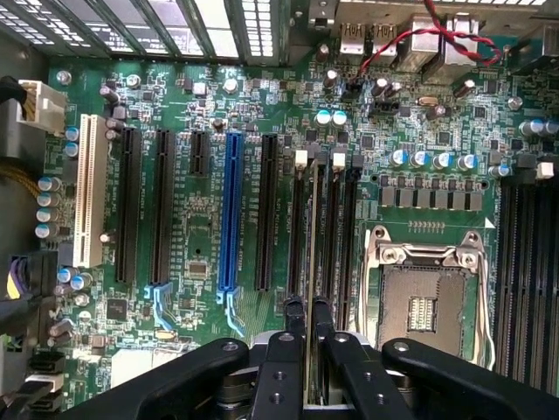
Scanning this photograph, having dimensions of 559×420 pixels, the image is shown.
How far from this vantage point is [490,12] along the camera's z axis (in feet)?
0.565

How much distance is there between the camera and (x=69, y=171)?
0.656 ft

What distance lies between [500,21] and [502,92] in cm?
4.3

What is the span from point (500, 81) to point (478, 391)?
0.194m

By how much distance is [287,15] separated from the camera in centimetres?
15.7

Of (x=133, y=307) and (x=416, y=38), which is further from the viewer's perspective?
(x=133, y=307)

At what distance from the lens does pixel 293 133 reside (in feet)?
0.670

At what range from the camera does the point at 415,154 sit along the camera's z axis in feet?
0.646

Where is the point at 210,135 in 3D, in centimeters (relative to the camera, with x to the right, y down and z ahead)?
(-4.1, -4.7, 20.4)

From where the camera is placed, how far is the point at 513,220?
0.655 feet

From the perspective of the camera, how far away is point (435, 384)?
0.091m

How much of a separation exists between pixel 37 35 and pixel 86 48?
2.3cm

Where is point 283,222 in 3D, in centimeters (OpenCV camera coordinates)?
(0.3, 0.5, 20.4)

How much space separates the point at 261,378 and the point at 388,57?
18.0 cm

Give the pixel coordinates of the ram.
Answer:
[312, 227]

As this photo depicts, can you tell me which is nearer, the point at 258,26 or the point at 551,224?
the point at 258,26

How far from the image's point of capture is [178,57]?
0.656ft
